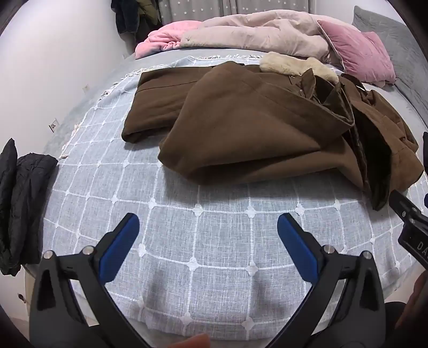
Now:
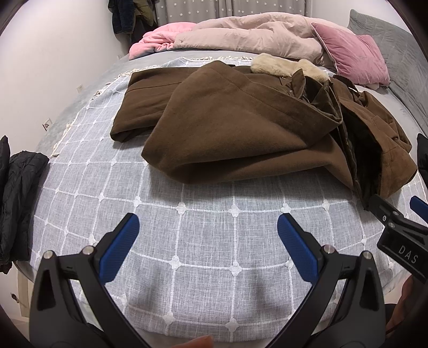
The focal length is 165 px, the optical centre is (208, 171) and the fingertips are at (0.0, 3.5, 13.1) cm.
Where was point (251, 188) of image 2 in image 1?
[266, 189]
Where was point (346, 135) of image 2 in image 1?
[357, 136]
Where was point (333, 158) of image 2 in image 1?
[345, 160]
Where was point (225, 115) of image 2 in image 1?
[241, 117]
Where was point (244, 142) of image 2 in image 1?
[260, 144]
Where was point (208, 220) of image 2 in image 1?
[225, 221]
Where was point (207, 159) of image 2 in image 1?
[224, 161]
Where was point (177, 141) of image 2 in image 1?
[194, 143]
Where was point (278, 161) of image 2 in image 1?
[292, 162]
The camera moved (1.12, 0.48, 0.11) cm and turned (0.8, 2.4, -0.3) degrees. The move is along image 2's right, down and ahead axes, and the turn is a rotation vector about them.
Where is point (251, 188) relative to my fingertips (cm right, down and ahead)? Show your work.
Same point in image 1: (266, 189)
Lens distortion: small
Corrected for the turn = (266, 189) rotated by (-0.8, -2.4, 0.3) degrees = (258, 191)
Parallax in x = 258 - 251 = 7 px, too small to triangulate
Depth by eye: about 19.8 cm
Right of the camera: about 5.4 cm
Down from the camera: about 2.1 cm
From the fingertips = (right, down, depth) - fingertips = (5.4, 2.1, 19.8) - (0.0, 3.5, 13.1) = (5.4, -1.4, 6.7) cm
If I closed now, would that point be between the fingertips? no
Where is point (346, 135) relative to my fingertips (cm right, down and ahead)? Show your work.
Same point in image 1: (357, 136)
Lens distortion: too large to triangulate
Depth by eye: about 17.1 cm
Right of the camera: about 20.0 cm
Down from the camera: about -5.2 cm
From the fingertips = (right, down, depth) - fingertips = (20.0, -5.2, 17.1) - (0.0, 3.5, 13.1) = (20.0, -8.7, 4.0) cm
If I closed now, would that point be between the fingertips? no
